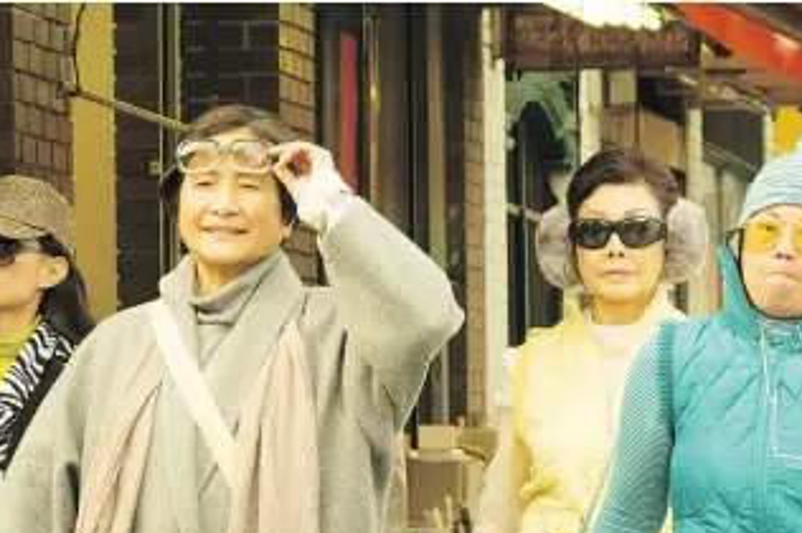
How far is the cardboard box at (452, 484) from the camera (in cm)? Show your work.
Edge pixels: (406, 486), (482, 486)
True span ≈ 30.9 cm
Span in pixels = 482 - 406 = 76 px
Focal length ≈ 4100 px
Depth = focal length * true span / span in pixels = 4100 * 30.9 / 76 = 1667.0 cm
